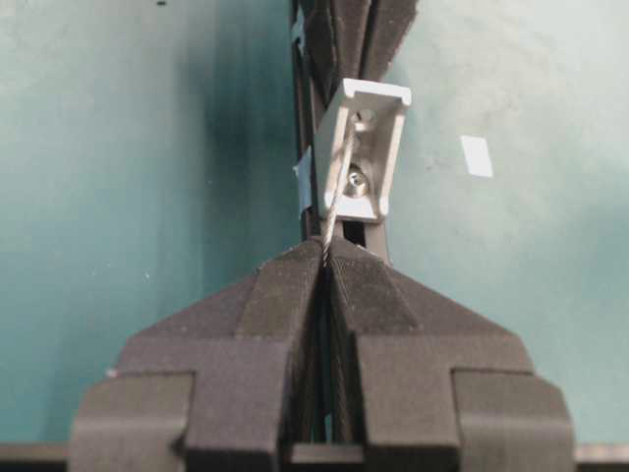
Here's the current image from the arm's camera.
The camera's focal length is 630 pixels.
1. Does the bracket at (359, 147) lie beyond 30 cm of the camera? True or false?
False.
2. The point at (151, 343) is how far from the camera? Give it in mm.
92
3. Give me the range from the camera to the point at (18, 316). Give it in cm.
18
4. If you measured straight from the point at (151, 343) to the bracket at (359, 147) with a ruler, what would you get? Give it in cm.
11
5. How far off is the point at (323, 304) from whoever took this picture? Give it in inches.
6
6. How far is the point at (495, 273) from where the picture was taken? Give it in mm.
225
